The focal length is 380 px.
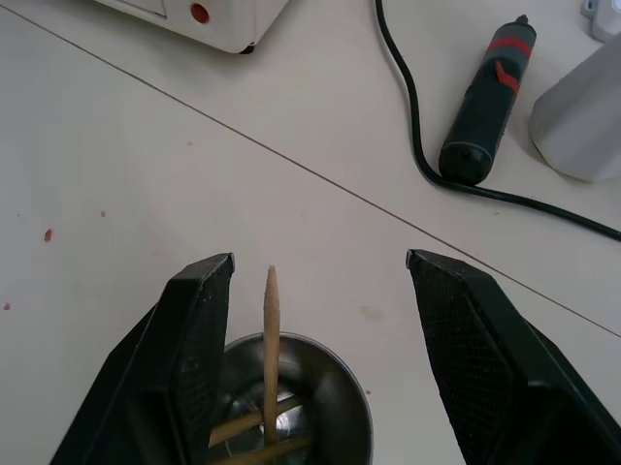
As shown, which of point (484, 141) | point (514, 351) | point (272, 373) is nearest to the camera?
point (514, 351)

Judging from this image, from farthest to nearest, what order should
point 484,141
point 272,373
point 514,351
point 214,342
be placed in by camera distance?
point 484,141 → point 272,373 → point 214,342 → point 514,351

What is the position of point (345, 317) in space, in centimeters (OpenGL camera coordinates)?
(2.2, -4.8, -21.1)

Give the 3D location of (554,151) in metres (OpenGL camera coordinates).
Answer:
(0.181, 0.057, -0.278)

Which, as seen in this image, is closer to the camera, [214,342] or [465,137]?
[214,342]

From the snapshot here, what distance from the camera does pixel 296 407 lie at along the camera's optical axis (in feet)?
0.559

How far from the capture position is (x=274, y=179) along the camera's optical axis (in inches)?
10.15

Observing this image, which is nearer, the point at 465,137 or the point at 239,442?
the point at 239,442

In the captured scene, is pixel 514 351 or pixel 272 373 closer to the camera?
pixel 514 351

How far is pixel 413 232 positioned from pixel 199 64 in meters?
0.205

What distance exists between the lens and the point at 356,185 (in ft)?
0.860

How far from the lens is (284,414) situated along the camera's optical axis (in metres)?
0.171

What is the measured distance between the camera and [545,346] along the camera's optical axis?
0.061m

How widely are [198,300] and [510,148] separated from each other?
28.6 cm

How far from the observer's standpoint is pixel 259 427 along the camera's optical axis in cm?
16.7

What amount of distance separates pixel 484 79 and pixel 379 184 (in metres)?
0.110

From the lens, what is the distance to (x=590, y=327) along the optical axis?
0.231m

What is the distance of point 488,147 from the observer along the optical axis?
24.5 centimetres

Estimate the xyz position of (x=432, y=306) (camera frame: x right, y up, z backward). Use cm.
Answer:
(3.0, -1.8, -8.9)

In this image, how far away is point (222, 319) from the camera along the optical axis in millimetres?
89

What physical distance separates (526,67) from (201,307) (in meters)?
0.323

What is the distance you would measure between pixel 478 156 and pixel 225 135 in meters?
0.169
